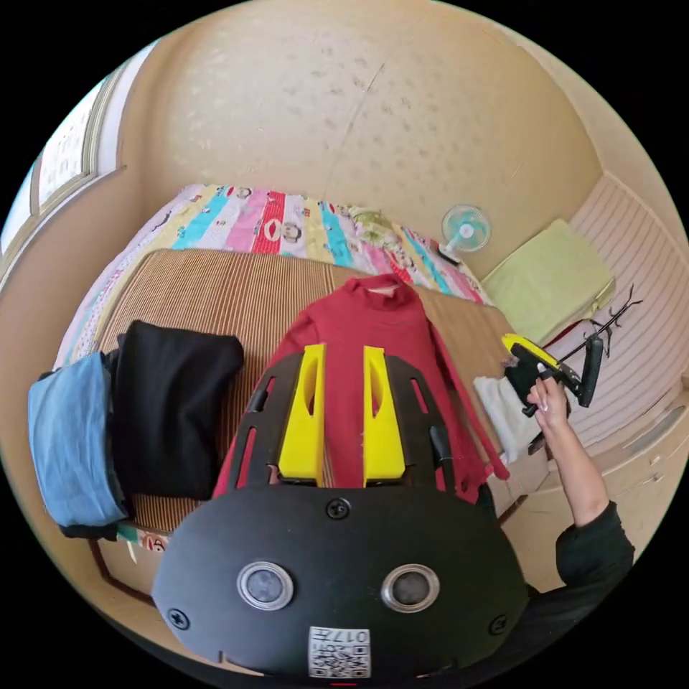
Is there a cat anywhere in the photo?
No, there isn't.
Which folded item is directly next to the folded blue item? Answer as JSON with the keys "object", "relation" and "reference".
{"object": "black folded garment", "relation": "next to", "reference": "blue folded garment"}
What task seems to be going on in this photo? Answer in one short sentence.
Someone seems to be folding clothes on a bed using hand-held grippers.
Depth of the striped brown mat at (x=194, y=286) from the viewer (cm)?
49.4
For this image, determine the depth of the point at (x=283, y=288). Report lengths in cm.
61.6
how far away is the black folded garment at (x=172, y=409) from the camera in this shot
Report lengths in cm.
25.7
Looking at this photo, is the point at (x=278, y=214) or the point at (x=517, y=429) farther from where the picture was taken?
point at (x=278, y=214)
